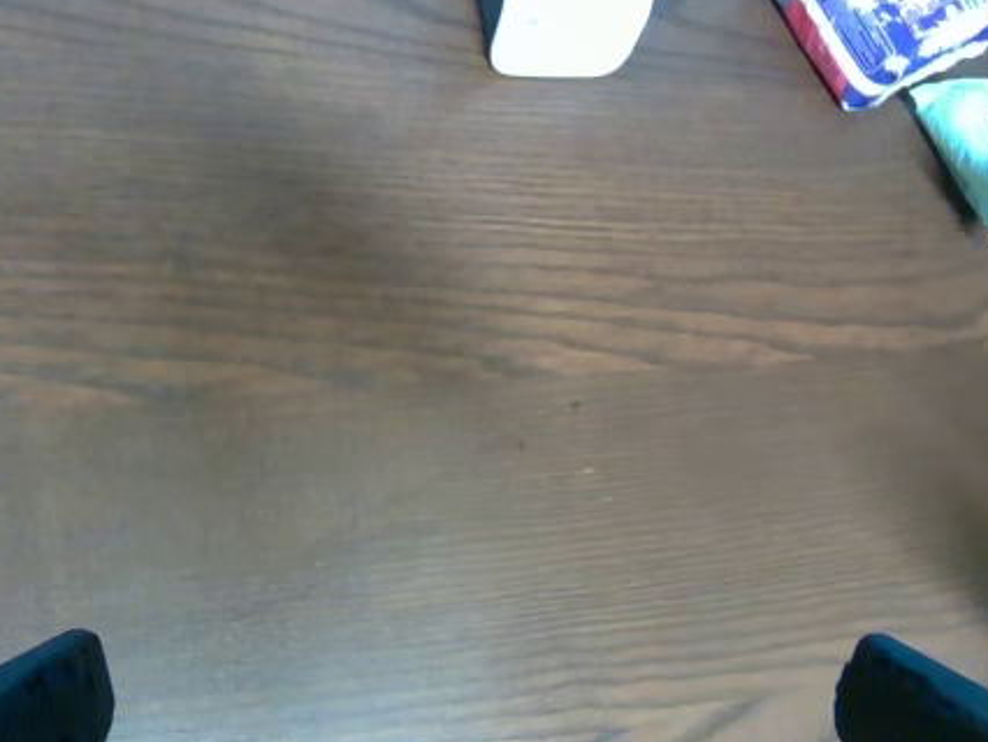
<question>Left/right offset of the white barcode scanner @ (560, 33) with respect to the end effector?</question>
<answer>right: 5 cm</answer>
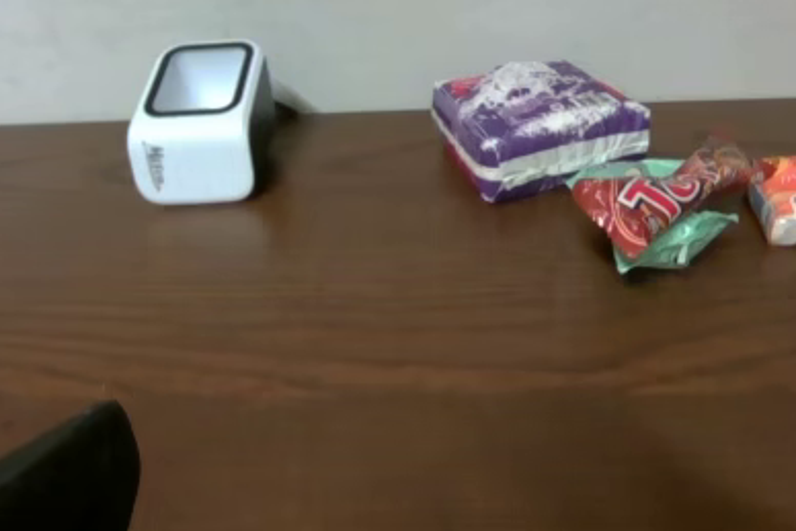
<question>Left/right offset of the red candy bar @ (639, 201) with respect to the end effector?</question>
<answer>right: 10 cm</answer>
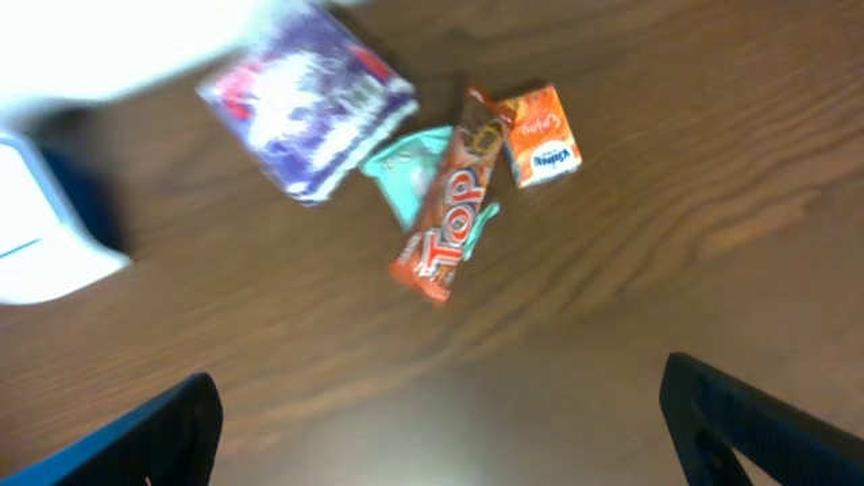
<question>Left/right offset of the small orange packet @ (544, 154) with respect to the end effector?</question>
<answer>right: 9 cm</answer>
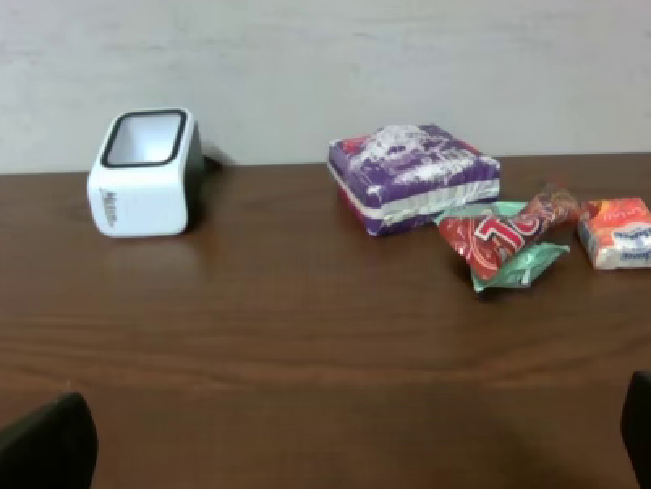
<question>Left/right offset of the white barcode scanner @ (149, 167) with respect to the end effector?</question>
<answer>left: 18 cm</answer>
